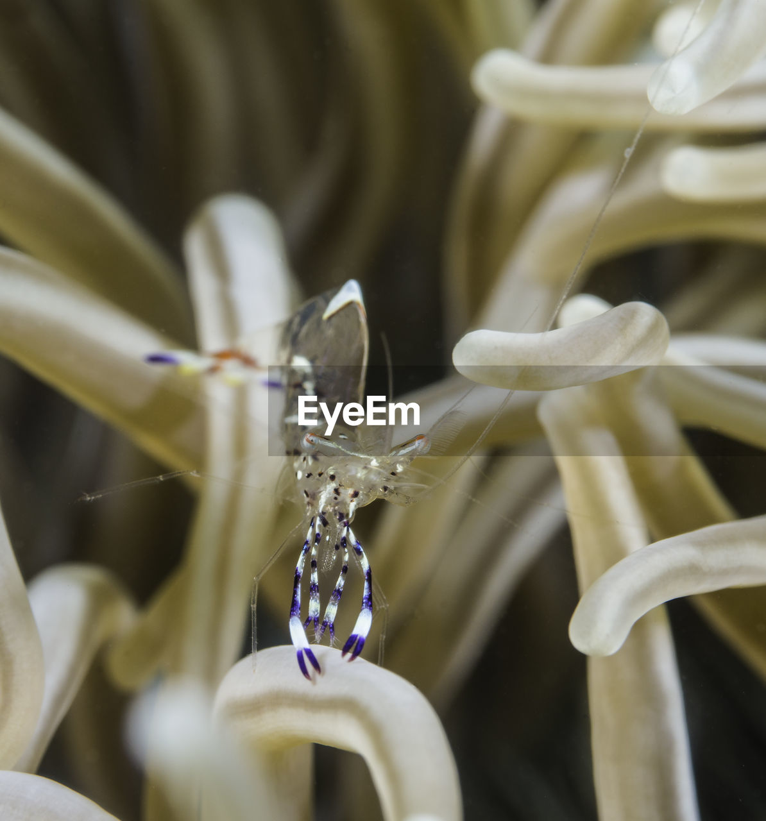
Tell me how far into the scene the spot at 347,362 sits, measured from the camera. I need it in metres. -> 0.067
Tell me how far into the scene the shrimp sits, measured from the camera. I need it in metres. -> 0.056
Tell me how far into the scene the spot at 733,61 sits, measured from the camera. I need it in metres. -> 0.049
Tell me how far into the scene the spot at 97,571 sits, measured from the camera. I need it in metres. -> 0.066
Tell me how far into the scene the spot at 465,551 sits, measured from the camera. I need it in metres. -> 0.064
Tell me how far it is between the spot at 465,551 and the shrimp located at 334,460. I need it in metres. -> 0.013
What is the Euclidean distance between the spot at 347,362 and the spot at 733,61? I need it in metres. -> 0.030
